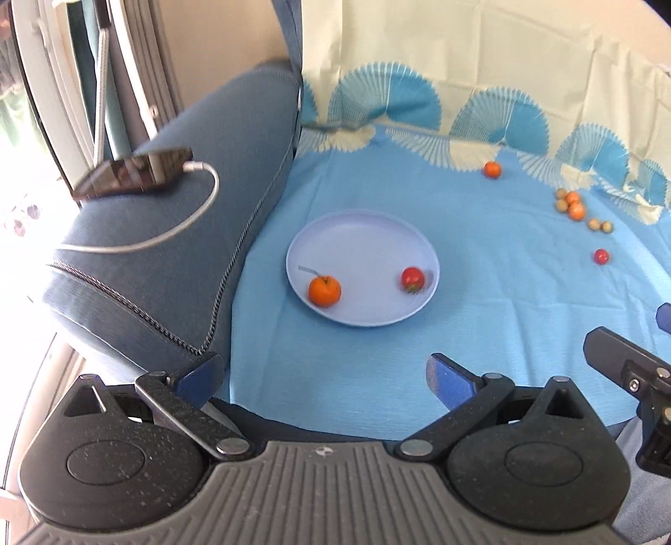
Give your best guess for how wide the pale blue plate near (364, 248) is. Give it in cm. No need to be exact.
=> The real-world width of the pale blue plate near (364, 248) is close to 20 cm.
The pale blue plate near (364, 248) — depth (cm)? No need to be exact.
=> Looking through the camera, the pale blue plate near (364, 248) is about 43 cm away.
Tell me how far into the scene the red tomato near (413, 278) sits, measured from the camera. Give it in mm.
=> The camera is separated from the red tomato near (413, 278) by 380 mm.
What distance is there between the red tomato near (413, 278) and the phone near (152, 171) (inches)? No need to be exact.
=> The red tomato near (413, 278) and the phone near (152, 171) are 13 in apart.
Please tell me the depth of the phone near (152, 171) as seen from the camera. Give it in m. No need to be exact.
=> The distance between the lens and the phone near (152, 171) is 0.29 m.
